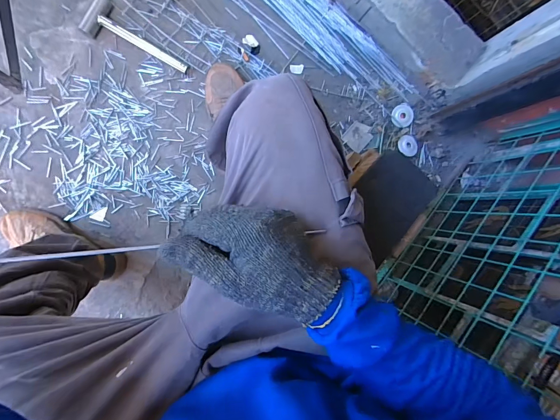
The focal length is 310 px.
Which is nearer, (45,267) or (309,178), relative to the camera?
(309,178)

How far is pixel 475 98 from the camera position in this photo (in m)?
0.736

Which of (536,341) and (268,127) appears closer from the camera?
(268,127)

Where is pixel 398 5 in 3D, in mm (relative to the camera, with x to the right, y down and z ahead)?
(293, -509, 792)

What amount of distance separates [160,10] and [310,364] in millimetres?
859

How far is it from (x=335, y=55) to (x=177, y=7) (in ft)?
1.380

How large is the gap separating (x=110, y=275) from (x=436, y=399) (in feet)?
2.267

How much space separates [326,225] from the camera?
34.9 centimetres

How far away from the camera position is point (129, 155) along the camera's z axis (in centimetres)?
76.8

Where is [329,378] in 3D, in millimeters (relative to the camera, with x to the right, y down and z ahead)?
(54, 185, 348)

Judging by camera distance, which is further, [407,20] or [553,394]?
[407,20]

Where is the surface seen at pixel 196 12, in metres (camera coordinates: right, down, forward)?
(-0.213, -0.500, 0.785)

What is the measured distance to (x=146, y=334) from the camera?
0.357 meters

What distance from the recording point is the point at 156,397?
1.110 ft

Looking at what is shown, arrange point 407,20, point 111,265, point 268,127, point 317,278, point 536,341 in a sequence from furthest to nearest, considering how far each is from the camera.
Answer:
point 407,20
point 111,265
point 536,341
point 268,127
point 317,278

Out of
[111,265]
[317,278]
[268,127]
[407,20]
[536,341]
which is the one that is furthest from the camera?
[407,20]

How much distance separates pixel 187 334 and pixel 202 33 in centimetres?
74.2

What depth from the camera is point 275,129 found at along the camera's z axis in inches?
12.73

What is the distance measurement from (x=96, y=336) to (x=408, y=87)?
2.960 ft

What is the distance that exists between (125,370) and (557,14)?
37.96 inches

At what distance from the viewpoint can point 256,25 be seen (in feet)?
2.674

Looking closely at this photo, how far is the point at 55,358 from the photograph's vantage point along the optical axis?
32.5cm

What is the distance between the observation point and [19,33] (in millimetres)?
725
